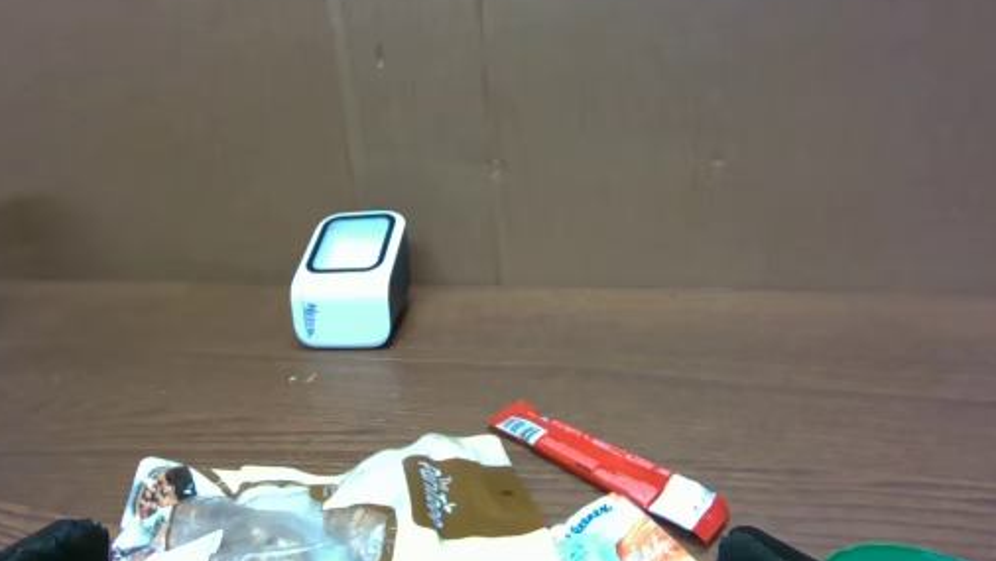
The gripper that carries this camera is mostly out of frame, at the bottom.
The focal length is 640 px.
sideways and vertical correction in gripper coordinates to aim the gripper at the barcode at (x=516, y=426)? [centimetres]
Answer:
The gripper should go 6.7 centimeters to the right and 16.7 centimeters down.
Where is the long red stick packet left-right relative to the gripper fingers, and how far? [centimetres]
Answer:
Best guess: 13.4 centimeters to the right.
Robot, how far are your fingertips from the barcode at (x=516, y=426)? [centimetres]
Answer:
Looks like 33.7 centimeters.
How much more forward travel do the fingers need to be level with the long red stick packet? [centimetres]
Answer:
Approximately 20.2 centimeters.
